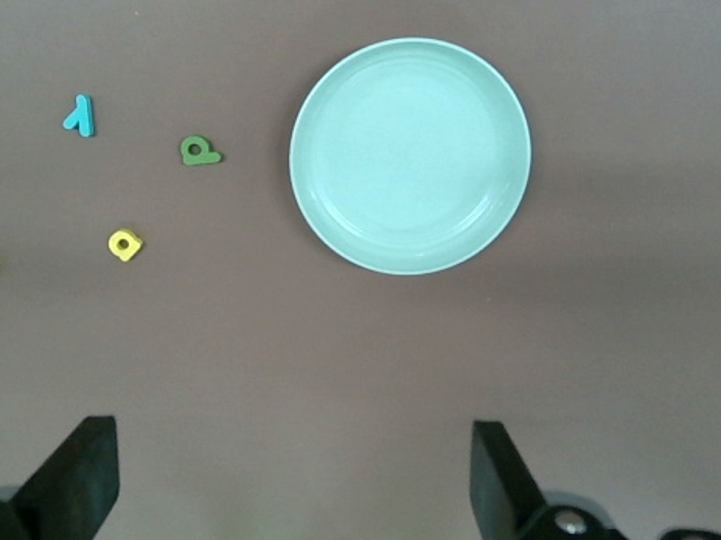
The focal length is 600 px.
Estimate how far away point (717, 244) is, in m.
0.539
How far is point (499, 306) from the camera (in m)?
0.558
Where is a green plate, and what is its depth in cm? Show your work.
Location: (409, 155)
Opposite edges: (289, 156), (530, 156)
Size in the image = 530 − 289 = 241 px
True size ≈ 19.8 cm
Distance from the camera = focal length × true size / size in the image = 600 × 19.8 / 241 = 49.3 cm
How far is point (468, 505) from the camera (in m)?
0.622
